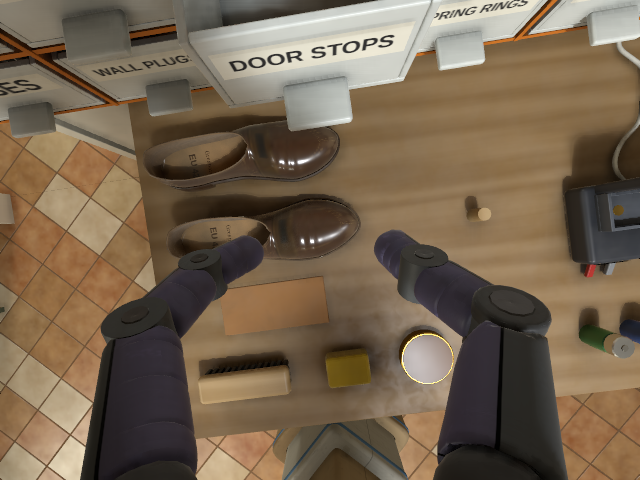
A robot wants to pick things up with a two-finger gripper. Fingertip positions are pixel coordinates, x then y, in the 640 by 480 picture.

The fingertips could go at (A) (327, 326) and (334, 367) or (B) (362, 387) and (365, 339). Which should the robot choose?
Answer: B

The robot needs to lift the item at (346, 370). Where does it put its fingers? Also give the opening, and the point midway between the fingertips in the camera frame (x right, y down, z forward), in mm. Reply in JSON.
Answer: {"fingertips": [[342, 341], [351, 388]], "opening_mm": 81, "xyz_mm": [45, 209, 488]}

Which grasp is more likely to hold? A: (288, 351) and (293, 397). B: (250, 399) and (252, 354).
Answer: B

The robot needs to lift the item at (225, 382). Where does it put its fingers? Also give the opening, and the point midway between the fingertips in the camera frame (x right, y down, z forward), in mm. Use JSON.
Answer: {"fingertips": [[243, 354], [245, 401]], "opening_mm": 81, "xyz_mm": [-127, 234, 493]}

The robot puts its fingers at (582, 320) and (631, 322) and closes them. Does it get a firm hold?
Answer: No

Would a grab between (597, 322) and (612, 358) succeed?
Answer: Yes

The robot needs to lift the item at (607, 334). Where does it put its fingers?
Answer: [[597, 356], [611, 324]]

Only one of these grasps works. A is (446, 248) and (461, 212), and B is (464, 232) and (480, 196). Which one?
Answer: B

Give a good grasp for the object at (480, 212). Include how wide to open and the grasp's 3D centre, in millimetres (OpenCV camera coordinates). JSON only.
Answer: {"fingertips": [[473, 203], [476, 228]], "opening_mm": 41, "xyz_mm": [252, -39, 473]}

